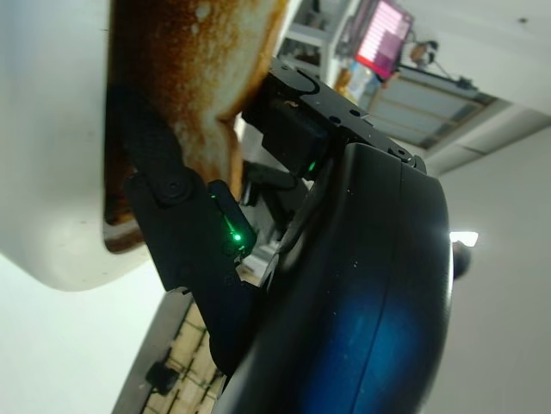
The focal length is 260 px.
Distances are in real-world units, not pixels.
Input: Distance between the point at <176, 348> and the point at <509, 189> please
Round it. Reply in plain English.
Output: Straight line: 4.5 m.
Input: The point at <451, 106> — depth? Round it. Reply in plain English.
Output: 3.7 m from the camera.
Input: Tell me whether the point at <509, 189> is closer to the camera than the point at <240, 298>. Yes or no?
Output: no
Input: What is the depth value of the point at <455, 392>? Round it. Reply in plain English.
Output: Approximately 2.5 m.
